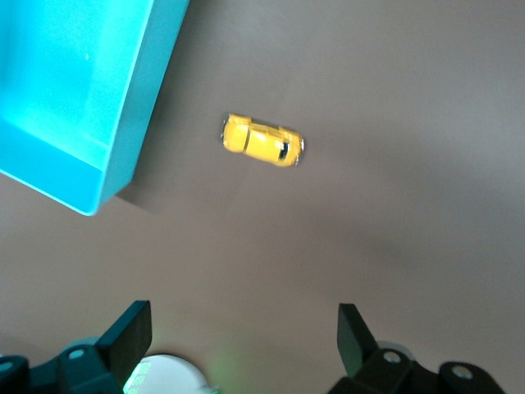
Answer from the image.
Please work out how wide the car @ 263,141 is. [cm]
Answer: Approx. 4.7 cm.
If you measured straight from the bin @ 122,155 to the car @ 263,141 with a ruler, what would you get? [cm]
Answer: Approx. 18.7 cm.
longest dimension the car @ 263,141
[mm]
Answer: Approx. 110 mm.
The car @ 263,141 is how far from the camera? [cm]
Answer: Approx. 40.6 cm.
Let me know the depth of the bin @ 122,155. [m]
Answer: Approx. 0.417 m.
